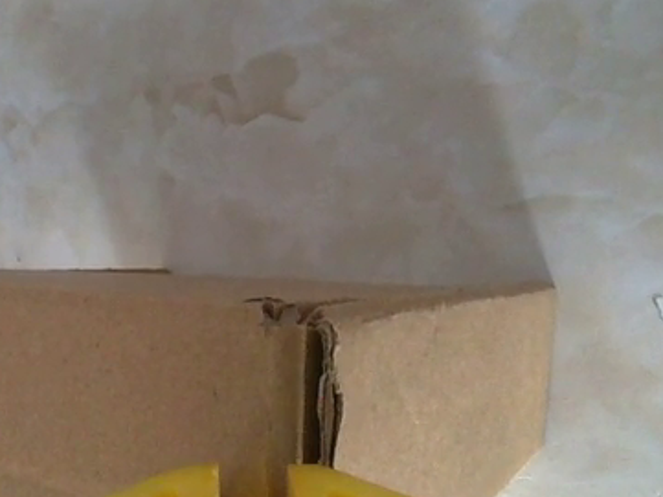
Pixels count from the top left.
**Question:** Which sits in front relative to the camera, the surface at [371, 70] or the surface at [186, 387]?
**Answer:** The surface at [186, 387] sits closer.

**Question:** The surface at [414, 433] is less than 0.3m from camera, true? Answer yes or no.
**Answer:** yes

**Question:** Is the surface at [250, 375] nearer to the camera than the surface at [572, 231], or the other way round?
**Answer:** the surface at [250, 375]

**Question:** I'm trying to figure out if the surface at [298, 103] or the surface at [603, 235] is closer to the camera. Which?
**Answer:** The surface at [603, 235] is nearer the lens.

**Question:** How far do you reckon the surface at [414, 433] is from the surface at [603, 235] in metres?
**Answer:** About 0.120m.

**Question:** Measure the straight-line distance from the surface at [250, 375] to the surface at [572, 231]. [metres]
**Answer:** About 0.157m apart.

